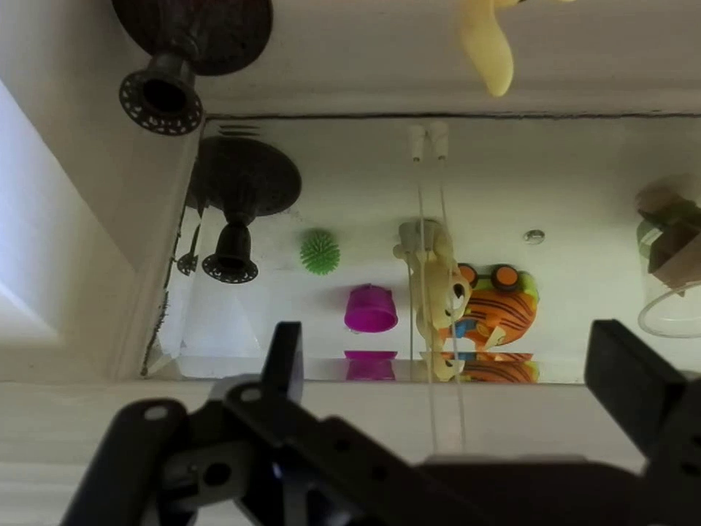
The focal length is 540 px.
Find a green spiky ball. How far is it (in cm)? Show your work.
Location: (318, 247)
Edges: (320, 230), (320, 275)
Span in pixels = 275 - 230 = 45 px
True span ≈ 4.2 cm
Depth = focal length × true span / span in pixels = 540 × 4.2 / 45 = 50.4 cm
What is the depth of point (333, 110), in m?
0.370
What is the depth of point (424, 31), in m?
0.316
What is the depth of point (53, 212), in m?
0.223
